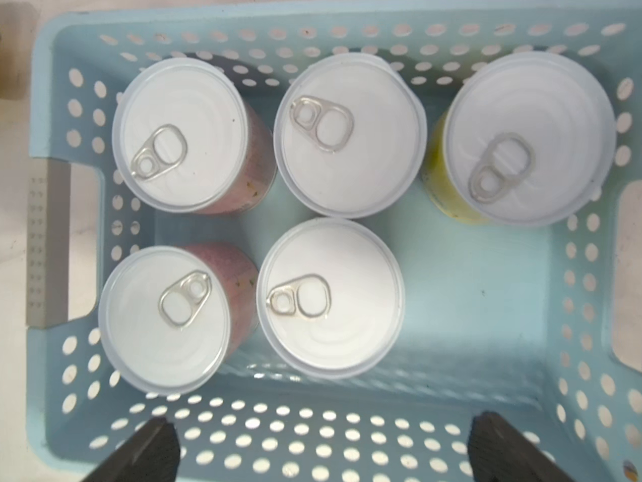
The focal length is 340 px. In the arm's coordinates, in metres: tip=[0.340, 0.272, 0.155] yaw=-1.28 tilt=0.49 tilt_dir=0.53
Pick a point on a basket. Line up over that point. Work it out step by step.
Basket: at (366, 9)
Going straight down, the gripper lands at: (342, 348)
Gap right in the image ~ 0.012 m
Gap up in the image ~ 0.144 m
Image right, in the arm's axes = (cos(yaw), sin(yaw)) = (cos(-1.28), sin(-1.28)) = (0.287, -0.958)
Image up, in the arm's axes = (-sin(yaw), cos(yaw)) = (0.958, 0.287)
Move = gap right * image right + gap up * image up = 0.012 * (0.287, -0.958) + 0.144 * (0.958, 0.287) = (0.141, 0.030) m
Target = tip + move = (0.340, 0.272) + (0.141, 0.030) = (0.481, 0.302) m
Length of the move = sqrt(0.141**2 + 0.030**2) = 0.144 m
Lined up to begin with (within 0.02 m)? 0.144 >= 0.02, so no
